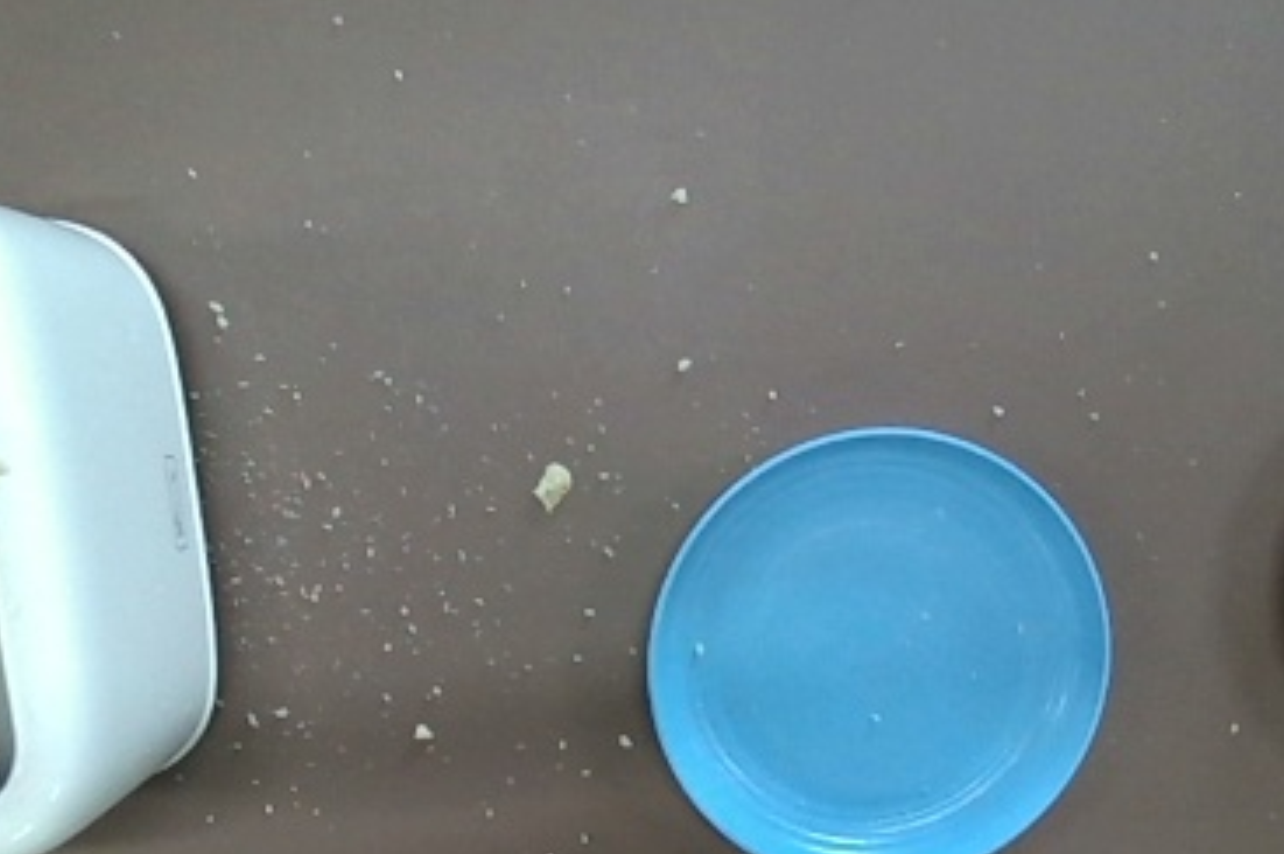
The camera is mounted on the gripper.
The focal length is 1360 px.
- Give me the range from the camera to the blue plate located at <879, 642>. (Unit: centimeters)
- roughly 59.2 centimeters
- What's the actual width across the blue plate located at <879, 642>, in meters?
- roughly 0.197 meters
